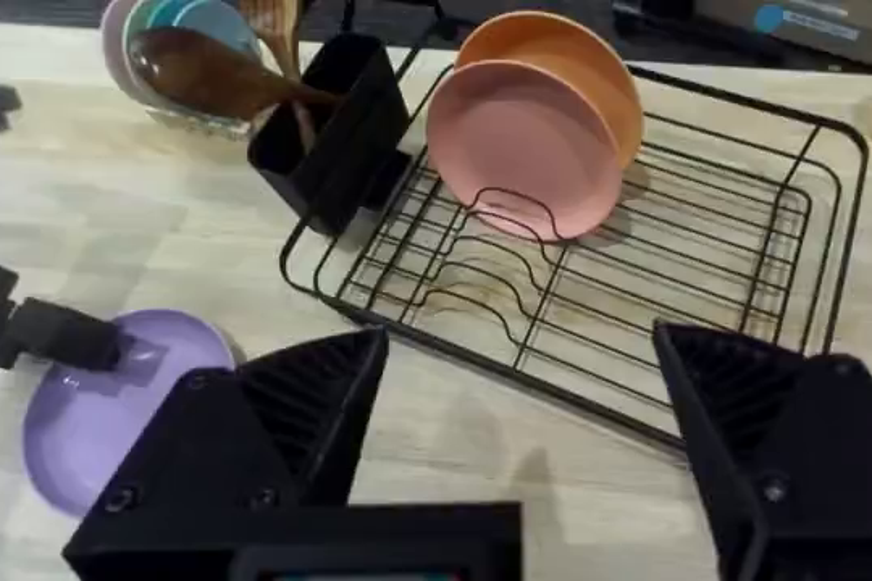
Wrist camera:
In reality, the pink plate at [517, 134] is 0.172 metres wide.
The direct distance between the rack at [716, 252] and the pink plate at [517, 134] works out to 0.213 metres.
